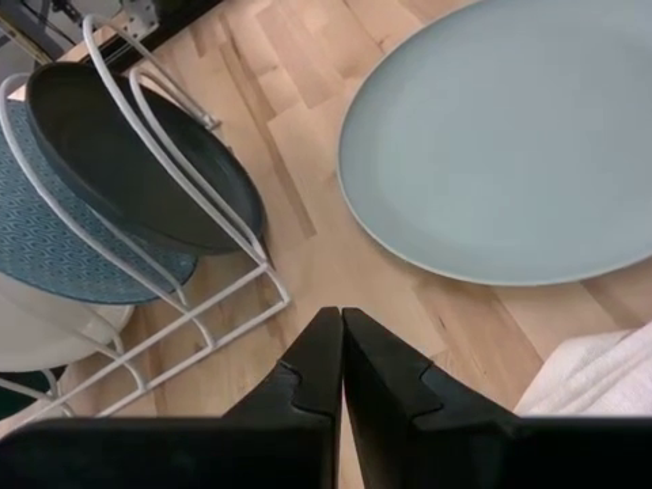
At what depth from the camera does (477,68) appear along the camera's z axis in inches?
14.76

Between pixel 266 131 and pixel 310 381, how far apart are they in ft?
1.326

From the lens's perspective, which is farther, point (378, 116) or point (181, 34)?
point (181, 34)

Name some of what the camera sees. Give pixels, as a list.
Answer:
- blackish plate (140, 155)

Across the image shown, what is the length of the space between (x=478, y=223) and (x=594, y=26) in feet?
0.597

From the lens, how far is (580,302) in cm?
26.3

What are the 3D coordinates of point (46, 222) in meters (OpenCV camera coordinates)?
(-0.191, -0.015, 0.288)

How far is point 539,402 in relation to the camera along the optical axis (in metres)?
0.238

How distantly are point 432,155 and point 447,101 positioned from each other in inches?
2.20

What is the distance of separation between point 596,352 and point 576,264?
57 mm

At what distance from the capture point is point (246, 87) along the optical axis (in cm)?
49.2

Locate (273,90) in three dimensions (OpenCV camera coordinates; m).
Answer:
(-0.057, -0.165, 0.471)

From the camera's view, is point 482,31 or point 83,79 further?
point 482,31

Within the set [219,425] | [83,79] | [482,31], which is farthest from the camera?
[482,31]

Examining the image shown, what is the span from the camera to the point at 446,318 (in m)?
0.288

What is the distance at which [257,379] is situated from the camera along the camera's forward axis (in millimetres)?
317

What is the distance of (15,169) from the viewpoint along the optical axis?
0.304 m

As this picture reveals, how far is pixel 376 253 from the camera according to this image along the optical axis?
12.99 inches
